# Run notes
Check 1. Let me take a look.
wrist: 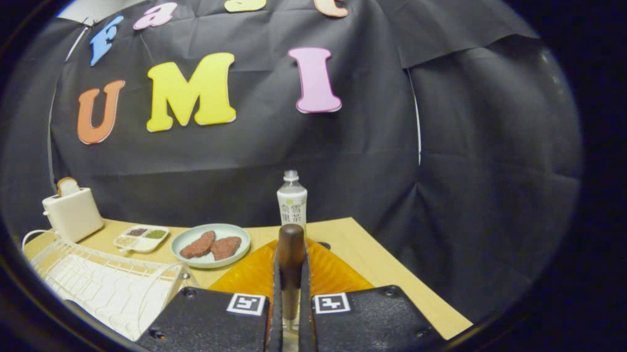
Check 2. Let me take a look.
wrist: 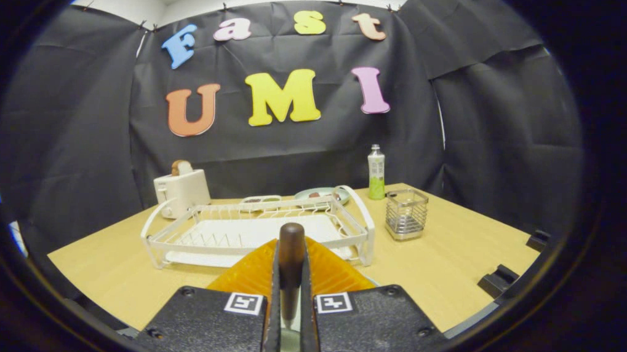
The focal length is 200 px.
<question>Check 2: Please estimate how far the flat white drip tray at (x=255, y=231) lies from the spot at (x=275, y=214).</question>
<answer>My estimate is 0.145 meters.</answer>
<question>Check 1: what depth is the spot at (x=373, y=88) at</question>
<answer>Estimated at 0.662 meters.</answer>
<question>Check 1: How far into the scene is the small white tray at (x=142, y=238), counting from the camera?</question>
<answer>0.383 meters or so.</answer>
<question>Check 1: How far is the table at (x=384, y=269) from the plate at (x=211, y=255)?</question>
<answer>I'd say 0.368 meters.</answer>
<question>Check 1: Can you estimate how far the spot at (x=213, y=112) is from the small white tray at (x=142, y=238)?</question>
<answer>Looks like 0.517 meters.</answer>
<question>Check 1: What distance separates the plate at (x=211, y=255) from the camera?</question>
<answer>Estimated at 0.376 meters.</answer>
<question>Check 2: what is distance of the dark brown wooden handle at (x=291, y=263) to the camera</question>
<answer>The dark brown wooden handle at (x=291, y=263) sits about 0.107 meters away.</answer>
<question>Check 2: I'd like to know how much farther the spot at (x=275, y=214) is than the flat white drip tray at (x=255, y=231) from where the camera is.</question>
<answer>Something like 0.141 meters.</answer>
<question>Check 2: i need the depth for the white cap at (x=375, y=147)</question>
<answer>The white cap at (x=375, y=147) sits about 0.686 meters away.</answer>
